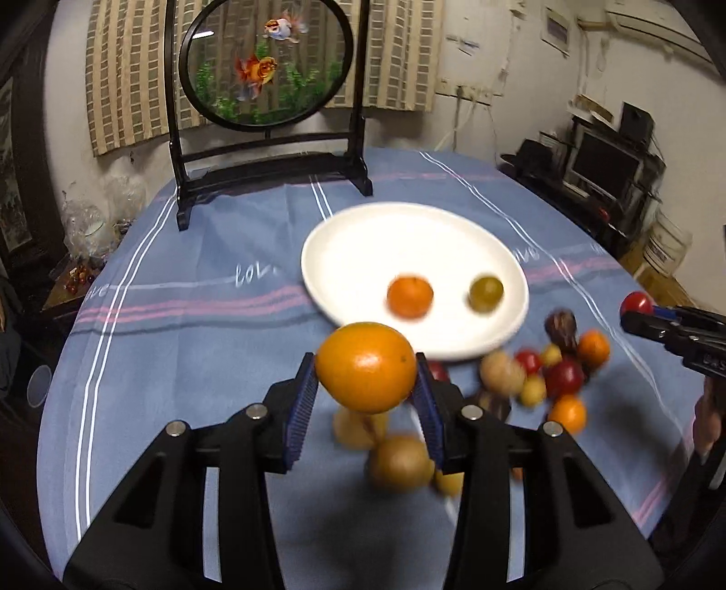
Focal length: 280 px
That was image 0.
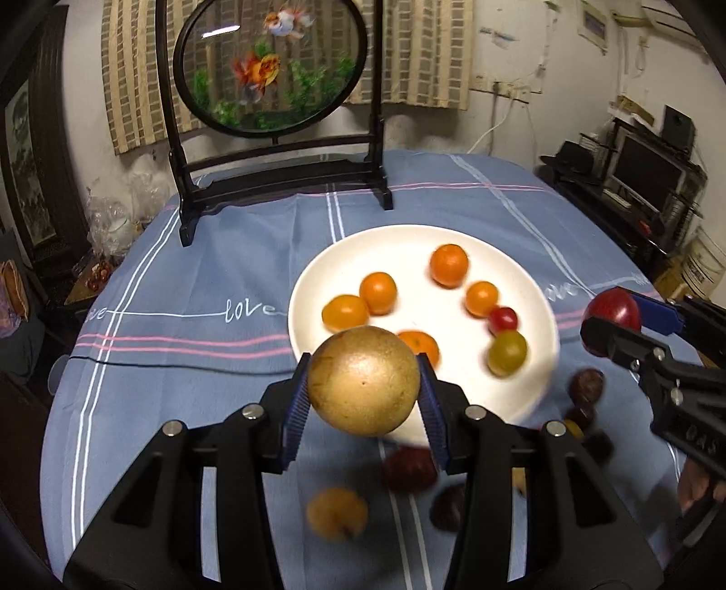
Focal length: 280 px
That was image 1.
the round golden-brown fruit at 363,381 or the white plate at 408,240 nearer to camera The round golden-brown fruit.
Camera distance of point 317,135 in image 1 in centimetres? 95.7cm.
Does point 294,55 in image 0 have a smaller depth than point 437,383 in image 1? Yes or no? No.
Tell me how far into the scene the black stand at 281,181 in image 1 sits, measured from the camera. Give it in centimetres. 43.6cm.
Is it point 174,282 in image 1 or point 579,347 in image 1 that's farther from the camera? Point 174,282 in image 1.
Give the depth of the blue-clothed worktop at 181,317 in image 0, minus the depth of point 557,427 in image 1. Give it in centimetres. 18.2cm.
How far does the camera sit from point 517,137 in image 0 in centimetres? 120.2cm.
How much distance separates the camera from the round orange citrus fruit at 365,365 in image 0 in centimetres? 10.0cm.
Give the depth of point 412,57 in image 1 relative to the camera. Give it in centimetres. 68.4cm.
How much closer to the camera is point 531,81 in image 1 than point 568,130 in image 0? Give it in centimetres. 30.6cm.
